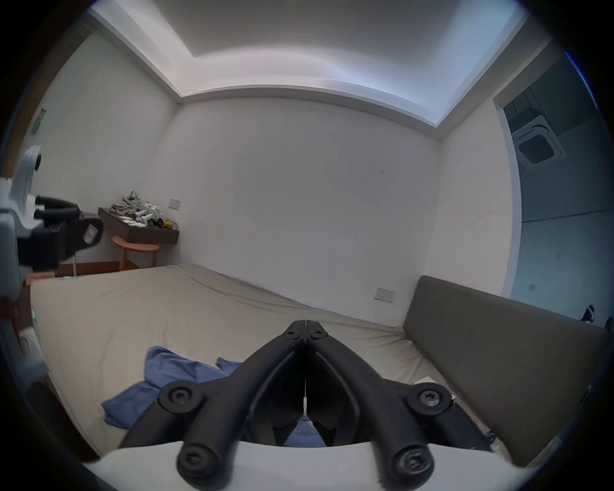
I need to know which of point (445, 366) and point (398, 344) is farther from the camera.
point (398, 344)

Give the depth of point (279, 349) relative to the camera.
0.077 metres

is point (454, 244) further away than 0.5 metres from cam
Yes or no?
yes

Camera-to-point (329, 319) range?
1.238 metres

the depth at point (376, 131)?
1.388 metres

